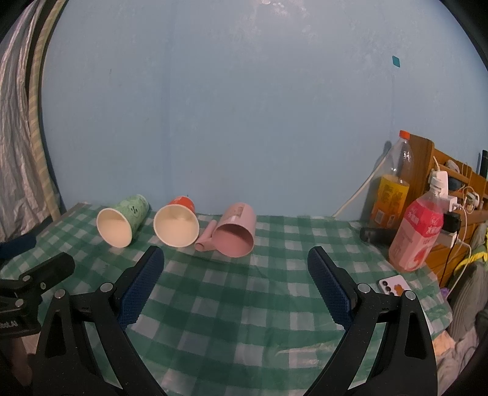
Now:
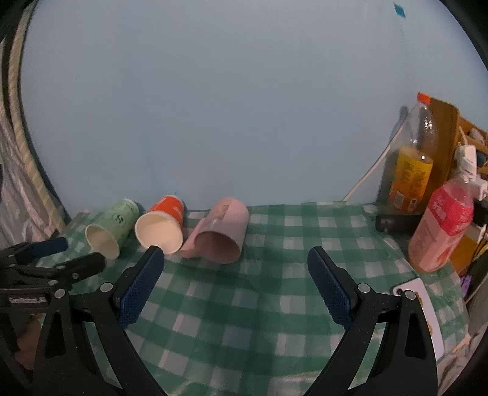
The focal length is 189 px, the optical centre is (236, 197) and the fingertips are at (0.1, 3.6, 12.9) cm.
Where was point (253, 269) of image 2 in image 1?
[261, 262]
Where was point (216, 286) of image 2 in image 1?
[230, 274]
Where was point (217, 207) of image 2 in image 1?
[233, 208]
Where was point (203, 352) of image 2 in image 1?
[223, 331]
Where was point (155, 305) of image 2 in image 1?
[171, 291]
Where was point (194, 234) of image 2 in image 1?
[209, 229]
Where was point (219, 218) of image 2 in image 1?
[237, 215]
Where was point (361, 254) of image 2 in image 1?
[350, 256]
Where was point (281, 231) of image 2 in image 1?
[282, 235]
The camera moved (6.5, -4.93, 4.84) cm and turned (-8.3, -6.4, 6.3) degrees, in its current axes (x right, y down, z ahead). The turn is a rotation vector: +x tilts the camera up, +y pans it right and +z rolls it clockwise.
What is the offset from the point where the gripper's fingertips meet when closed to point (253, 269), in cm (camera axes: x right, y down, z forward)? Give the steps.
In image 1: (261, 262)
Lens distortion: small
With the camera's turn undone = (261, 262) rotated by (8.3, 6.4, -6.3) degrees = (287, 230)
Disparity in y = 230 - 269 = -39 px
Pixels from centre = 230 - 197 = 33 px
Depth = (focal length * move down - pixels from centre * move ahead) / disparity = (189 * (-4.93) - 33 * 4.84) / (-39) = (-931.77 - 159.72) / (-39) = -1091.49 / (-39) = 28.0 cm
Right of the camera ~ 2.6 cm
Down from the camera ~ 11.3 cm
Offset = (right, down, depth) - fingertips = (2.6, 11.3, 28.0) - (0.1, 3.6, 12.9) = (2.5, 7.7, 15.1) cm
Between the fingers? no
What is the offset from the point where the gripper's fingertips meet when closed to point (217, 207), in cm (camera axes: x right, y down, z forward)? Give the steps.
In image 1: (233, 208)
Lens distortion: small
With the camera's turn undone = (233, 208) rotated by (8.3, 6.4, -6.3) degrees = (254, 180)
Disparity in x = 254 - 217 = 37 px
Pixels from centre = 254 - 236 = 18 px
Depth = (focal length * move right - pixels from centre * move ahead) / disparity = (189 * 6.5 - 18 * 4.84) / 37 = (1228.5 - 87.12) / 37 = 1141.38 / 37 = 30.8 cm
Right of the camera = (x - centre x) * depth / focal length = (217 - 236) * 30.8 / 189 = -3.1 cm
Down from the camera = (y - centre y) * depth / focal length = (207 - 197) * 30.8 / 189 = 1.6 cm
Offset = (right, down, depth) - fingertips = (-3.1, 1.6, 30.8) - (0.1, 3.6, 12.9) = (-3.2, -2.0, 17.9) cm
Between the fingers? no
